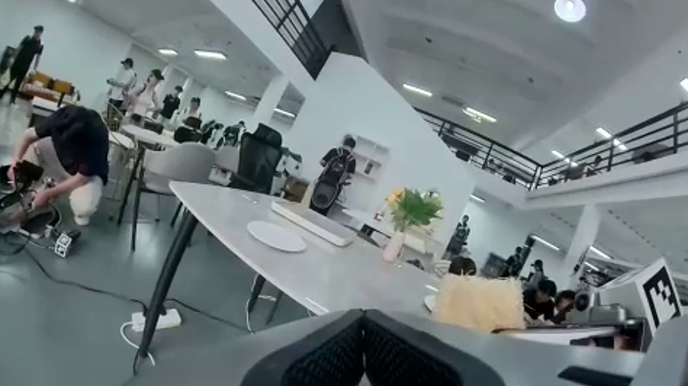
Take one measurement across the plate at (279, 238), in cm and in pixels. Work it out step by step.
True size ≈ 15.3 cm
Edge pixels: (247, 225), (305, 248)
Size in pixels = √((305 - 247)² + (248 - 225)²) = 62 px
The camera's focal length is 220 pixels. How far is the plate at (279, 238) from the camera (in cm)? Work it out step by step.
Depth = focal length · true size / size in pixels = 220 · 15.3 / 62 = 54.3 cm
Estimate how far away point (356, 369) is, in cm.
9.1
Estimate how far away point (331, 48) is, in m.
4.230
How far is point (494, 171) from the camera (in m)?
4.727
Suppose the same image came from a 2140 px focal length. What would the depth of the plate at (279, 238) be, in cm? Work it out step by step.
Depth = focal length · true size / size in pixels = 2140 · 15.3 / 62 = 528.1 cm
